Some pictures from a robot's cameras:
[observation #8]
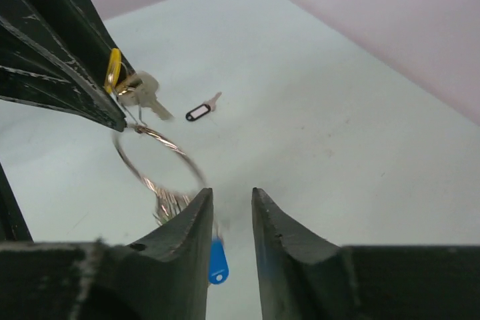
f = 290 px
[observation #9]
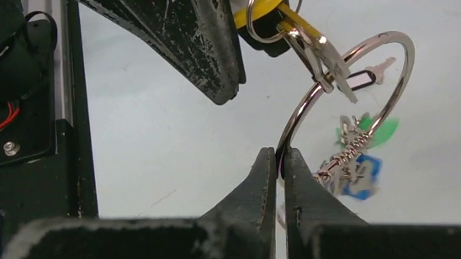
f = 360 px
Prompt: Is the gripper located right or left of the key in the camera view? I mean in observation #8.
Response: right

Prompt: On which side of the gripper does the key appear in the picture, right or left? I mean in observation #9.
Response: right

